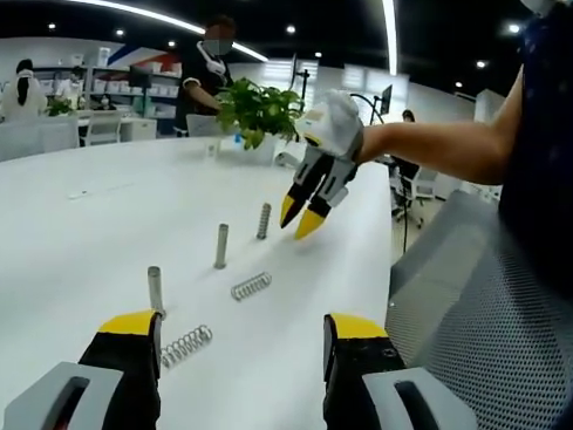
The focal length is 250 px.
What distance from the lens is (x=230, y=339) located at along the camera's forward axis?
203 mm

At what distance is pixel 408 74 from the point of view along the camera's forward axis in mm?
3871

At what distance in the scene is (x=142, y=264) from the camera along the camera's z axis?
0.264m

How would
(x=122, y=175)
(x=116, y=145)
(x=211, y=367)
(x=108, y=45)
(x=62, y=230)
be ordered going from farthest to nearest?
(x=108, y=45), (x=116, y=145), (x=122, y=175), (x=62, y=230), (x=211, y=367)

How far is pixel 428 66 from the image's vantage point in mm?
3418

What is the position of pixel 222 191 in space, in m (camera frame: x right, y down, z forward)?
(-0.152, -0.055, 0.570)

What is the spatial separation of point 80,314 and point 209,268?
0.166 m

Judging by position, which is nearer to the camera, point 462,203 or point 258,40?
point 462,203

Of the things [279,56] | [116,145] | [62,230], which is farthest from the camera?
[279,56]

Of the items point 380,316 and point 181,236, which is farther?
point 181,236

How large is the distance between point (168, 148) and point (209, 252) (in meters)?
0.866

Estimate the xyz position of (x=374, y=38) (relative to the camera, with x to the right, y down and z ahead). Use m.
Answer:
(1.636, -2.926, 3.238)

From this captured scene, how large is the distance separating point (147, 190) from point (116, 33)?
16.734 feet

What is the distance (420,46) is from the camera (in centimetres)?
295.9

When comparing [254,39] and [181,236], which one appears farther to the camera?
[254,39]

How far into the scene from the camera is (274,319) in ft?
0.785

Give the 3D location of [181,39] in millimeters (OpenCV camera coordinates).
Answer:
(-2045, -3633, 3811)

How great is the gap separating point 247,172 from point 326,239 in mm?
439

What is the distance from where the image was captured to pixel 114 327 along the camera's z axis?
0.077m

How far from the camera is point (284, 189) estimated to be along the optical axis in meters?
0.677

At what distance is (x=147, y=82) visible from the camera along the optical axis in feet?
10.326

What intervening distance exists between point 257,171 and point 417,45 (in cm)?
409.7

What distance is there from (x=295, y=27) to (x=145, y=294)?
4.694m
